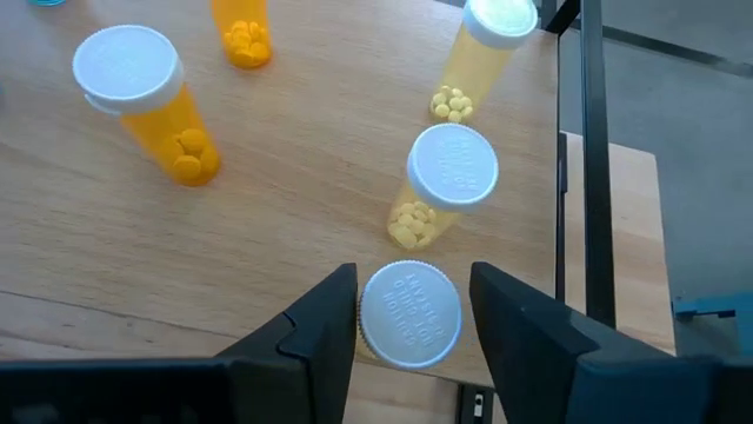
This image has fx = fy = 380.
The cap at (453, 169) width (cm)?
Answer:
Something like 2.6 centimetres.
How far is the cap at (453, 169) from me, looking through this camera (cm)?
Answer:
About 11.0 centimetres.
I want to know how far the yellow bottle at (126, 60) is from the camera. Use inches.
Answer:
Roughly 4.2 inches.
